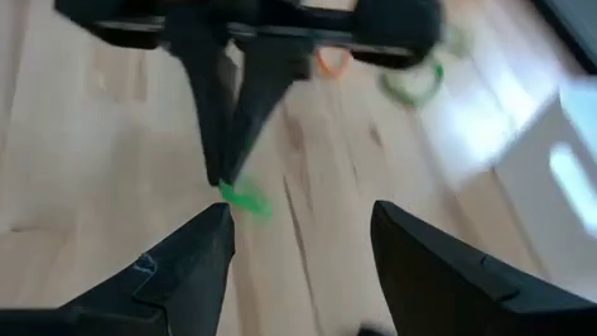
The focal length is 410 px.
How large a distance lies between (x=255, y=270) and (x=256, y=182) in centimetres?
6.0

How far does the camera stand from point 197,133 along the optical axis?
285 millimetres

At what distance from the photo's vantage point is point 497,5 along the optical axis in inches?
19.00

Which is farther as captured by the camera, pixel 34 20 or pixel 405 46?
pixel 34 20

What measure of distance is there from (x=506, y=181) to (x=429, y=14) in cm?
20.1

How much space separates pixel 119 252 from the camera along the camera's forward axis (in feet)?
0.753

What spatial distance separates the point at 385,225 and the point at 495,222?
0.826ft

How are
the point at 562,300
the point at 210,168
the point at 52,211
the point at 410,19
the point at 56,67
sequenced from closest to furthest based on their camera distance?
1. the point at 562,300
2. the point at 410,19
3. the point at 210,168
4. the point at 52,211
5. the point at 56,67

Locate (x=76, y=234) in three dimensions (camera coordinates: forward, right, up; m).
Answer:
(0.228, -0.127, -0.038)

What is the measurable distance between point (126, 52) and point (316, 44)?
0.177m

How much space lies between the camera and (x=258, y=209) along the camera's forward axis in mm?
267

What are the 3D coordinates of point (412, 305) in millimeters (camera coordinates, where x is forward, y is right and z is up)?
(87, 23, -28)

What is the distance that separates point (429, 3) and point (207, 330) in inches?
6.15

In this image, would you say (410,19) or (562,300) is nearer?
(562,300)

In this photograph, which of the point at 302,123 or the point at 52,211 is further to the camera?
the point at 302,123

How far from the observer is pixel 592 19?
7.705 ft

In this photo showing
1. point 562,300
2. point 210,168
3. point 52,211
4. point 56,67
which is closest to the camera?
point 562,300

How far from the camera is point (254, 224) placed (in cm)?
26.1

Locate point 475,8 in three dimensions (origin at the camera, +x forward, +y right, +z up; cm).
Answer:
(46.7, 19.8, 18.0)

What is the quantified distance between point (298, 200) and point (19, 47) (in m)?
0.230

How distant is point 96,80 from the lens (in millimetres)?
284

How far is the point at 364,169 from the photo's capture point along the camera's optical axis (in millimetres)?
308

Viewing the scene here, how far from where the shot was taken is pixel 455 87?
0.385m
